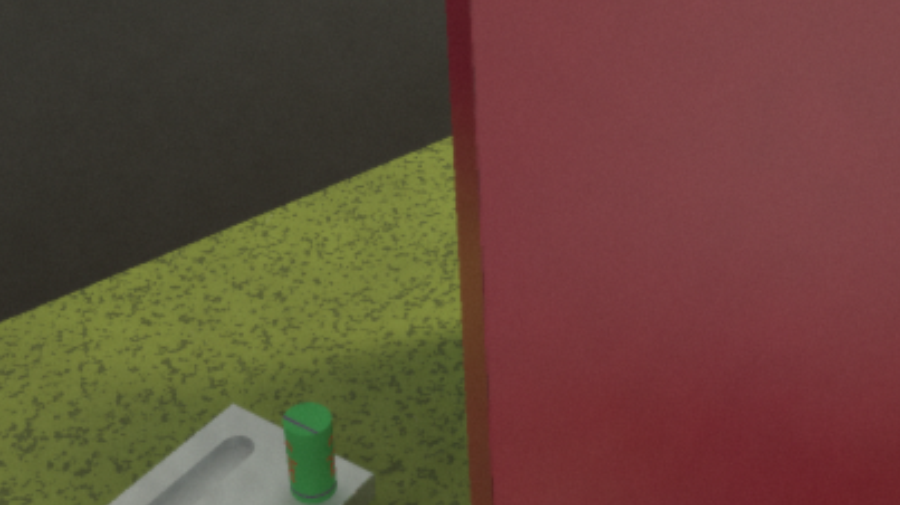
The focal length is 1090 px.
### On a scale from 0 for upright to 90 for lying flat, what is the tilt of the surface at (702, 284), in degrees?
22

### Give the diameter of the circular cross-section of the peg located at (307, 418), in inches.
0.6

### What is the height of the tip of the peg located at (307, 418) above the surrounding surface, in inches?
1.3

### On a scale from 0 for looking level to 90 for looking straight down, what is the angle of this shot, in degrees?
34

